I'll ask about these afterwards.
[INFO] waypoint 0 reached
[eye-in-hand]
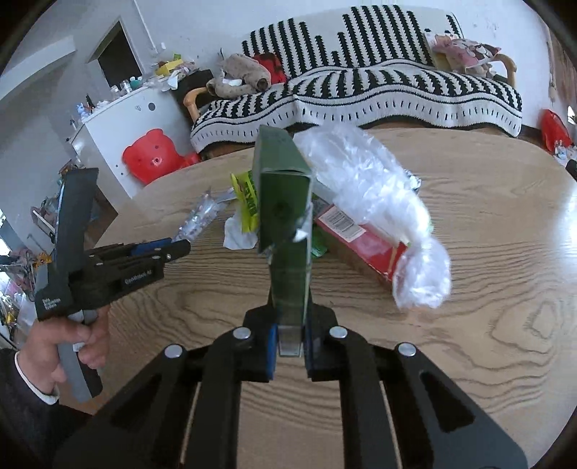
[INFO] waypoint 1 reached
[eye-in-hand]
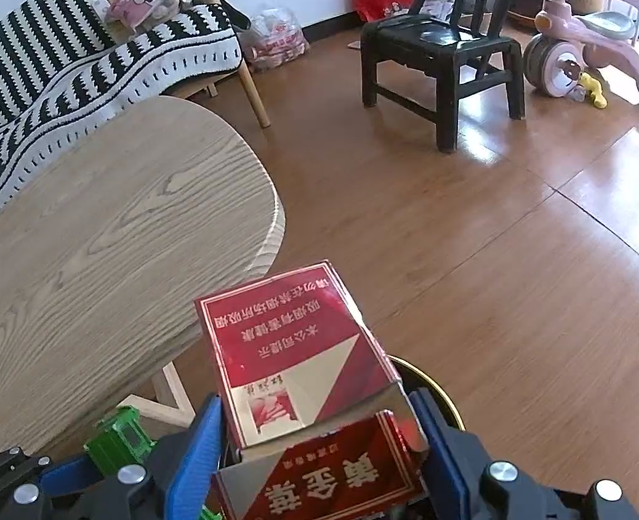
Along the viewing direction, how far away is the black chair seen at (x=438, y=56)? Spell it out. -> eighty centimetres
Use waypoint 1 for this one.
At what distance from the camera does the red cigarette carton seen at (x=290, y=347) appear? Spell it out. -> twelve centimetres
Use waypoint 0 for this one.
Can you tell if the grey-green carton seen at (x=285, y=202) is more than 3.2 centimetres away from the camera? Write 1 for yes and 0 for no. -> 1
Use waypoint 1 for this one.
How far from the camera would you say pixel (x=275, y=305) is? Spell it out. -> thirteen centimetres
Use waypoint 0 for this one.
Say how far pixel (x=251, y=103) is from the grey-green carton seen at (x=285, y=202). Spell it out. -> one hundred one centimetres
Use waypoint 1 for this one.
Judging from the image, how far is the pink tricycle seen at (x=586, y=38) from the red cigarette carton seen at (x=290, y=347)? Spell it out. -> one hundred forty-four centimetres
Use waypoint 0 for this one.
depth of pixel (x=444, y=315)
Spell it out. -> fourteen centimetres
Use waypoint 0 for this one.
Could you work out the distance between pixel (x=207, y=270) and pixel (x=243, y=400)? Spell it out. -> sixteen centimetres
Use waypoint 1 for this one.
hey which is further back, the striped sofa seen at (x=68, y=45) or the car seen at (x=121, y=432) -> the striped sofa
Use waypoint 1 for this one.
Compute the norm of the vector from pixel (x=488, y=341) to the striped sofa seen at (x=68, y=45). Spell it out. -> one hundred sixty-eight centimetres
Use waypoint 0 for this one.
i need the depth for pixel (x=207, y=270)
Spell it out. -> twenty-five centimetres
